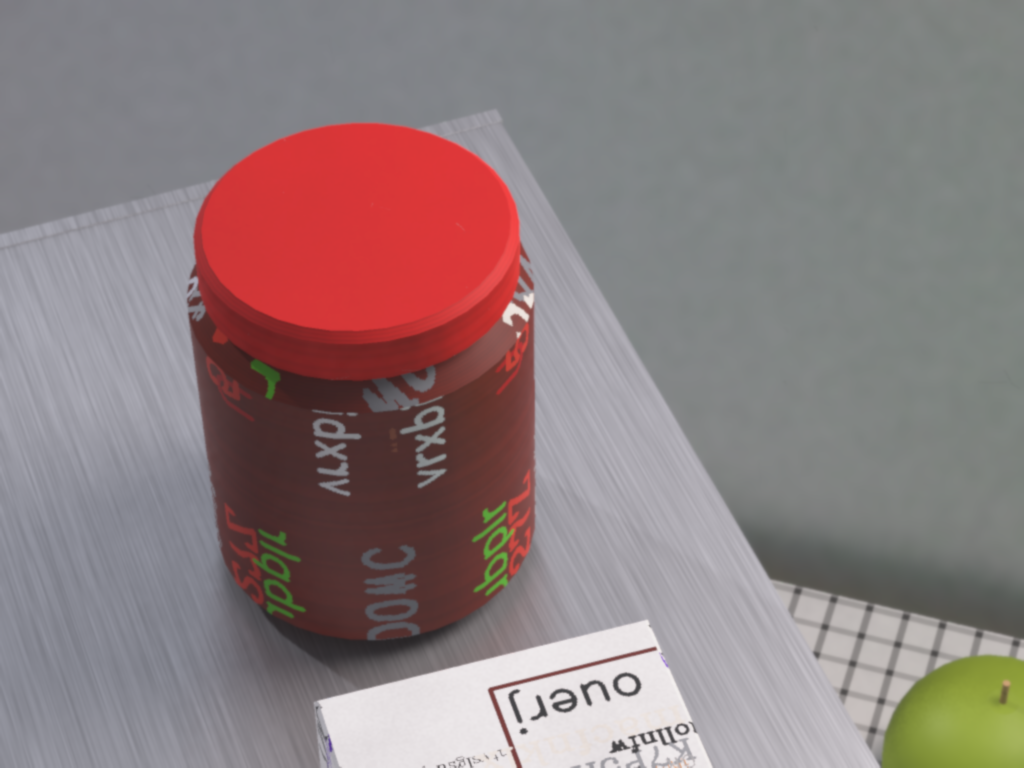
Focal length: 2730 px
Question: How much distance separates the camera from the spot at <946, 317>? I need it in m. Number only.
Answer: 0.969

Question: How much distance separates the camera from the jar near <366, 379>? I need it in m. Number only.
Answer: 0.589

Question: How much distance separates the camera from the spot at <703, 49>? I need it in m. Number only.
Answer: 0.920

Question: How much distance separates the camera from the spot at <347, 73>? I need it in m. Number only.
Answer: 0.979

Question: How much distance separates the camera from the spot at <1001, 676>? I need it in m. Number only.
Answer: 0.944

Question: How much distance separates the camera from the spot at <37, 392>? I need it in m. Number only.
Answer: 0.714

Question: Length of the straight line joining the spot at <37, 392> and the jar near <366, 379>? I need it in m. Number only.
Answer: 0.156

